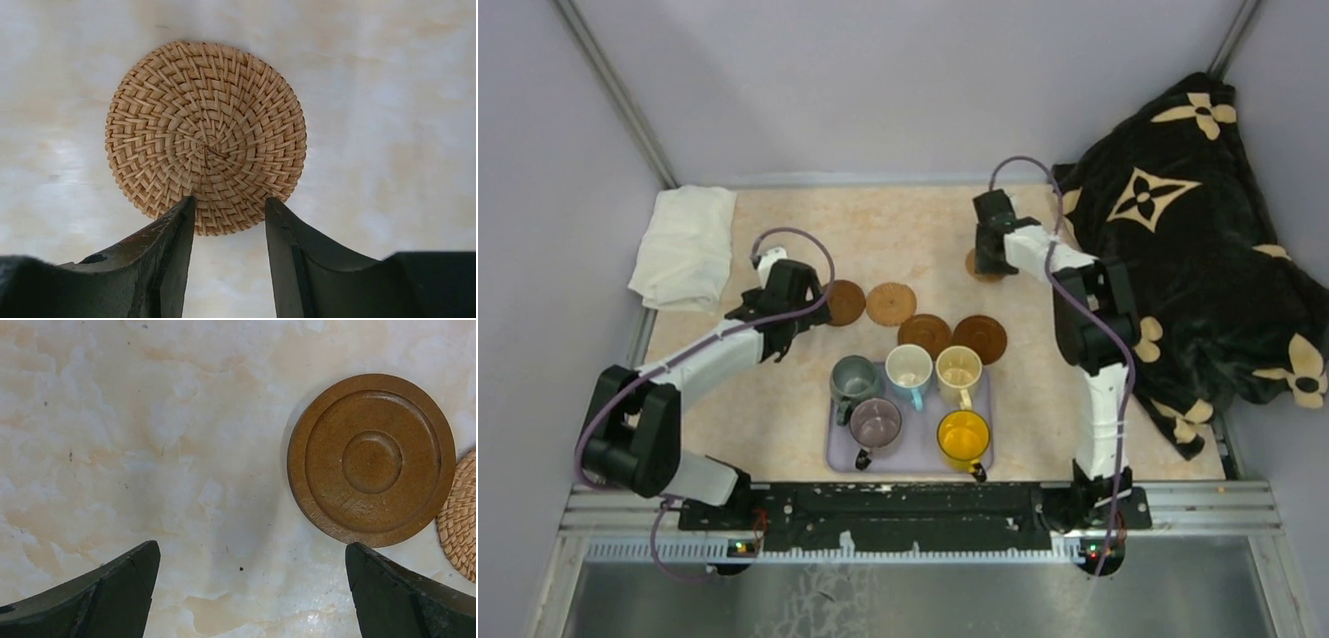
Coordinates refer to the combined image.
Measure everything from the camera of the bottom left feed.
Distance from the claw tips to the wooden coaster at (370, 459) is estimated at 11.1 cm.
